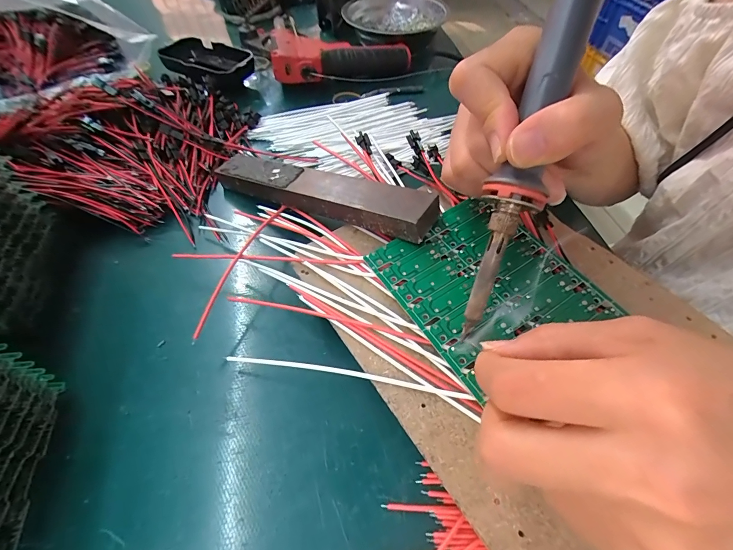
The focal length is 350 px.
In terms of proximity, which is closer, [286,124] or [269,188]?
[269,188]

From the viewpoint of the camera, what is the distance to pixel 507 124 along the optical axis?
14.7 cm

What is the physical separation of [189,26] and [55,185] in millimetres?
764

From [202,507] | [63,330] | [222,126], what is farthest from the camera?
[222,126]

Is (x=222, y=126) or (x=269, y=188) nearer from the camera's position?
(x=269, y=188)

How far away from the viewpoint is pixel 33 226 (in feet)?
0.77

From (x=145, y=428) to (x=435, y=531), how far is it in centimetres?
15.7

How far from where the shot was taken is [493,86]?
149mm

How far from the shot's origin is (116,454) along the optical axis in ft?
0.60

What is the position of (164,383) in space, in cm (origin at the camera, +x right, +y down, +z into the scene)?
(-11.7, 6.2, 20.2)

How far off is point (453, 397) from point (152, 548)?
154 mm

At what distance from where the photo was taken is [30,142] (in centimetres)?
27.3

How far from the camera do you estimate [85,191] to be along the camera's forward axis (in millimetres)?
255

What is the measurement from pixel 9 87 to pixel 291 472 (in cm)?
54.2

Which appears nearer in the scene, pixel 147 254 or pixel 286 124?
pixel 147 254

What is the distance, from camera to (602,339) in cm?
12.9

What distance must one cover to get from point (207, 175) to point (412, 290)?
213 mm

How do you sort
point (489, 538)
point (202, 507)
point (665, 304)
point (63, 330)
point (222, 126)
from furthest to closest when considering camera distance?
point (222, 126), point (63, 330), point (665, 304), point (202, 507), point (489, 538)

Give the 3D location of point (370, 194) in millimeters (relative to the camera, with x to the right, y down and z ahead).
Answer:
(3, -50, 217)

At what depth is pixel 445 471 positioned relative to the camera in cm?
15.3

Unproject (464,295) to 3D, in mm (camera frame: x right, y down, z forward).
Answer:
(53, 11, 187)

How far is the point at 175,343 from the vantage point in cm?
21.7

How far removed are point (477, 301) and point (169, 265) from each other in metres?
0.21
